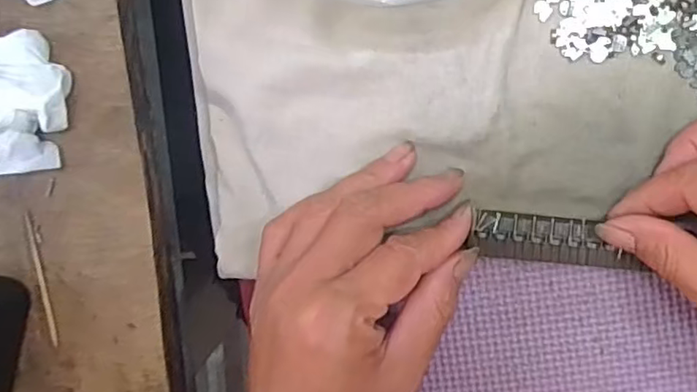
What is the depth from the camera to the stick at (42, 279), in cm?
24.7
